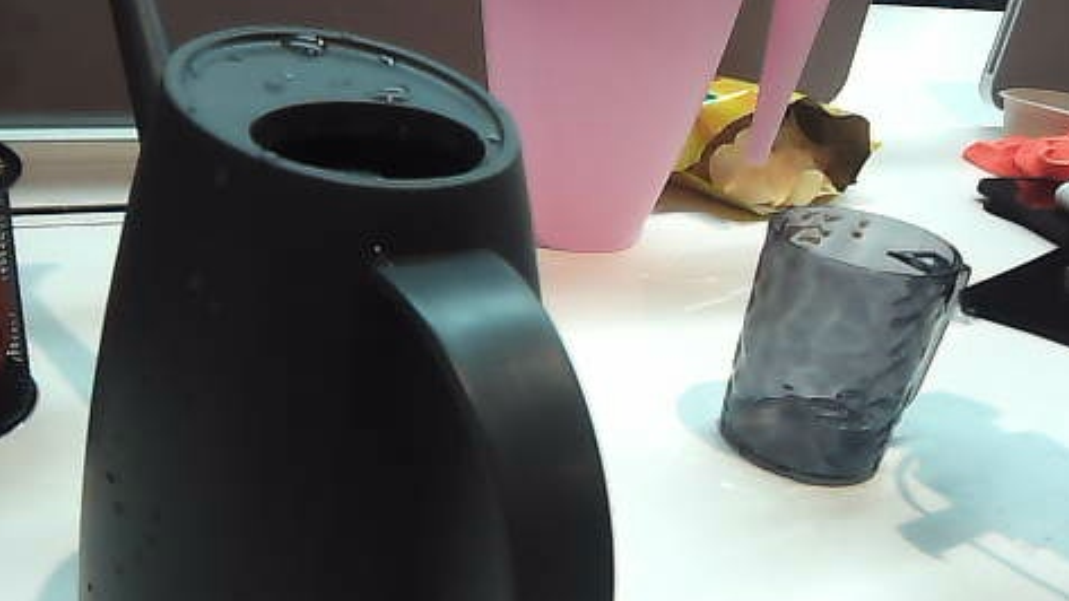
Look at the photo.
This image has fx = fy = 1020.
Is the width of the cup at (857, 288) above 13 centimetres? no
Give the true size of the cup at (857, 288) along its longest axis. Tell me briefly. The longest side of the cup at (857, 288) is approximately 11 centimetres.
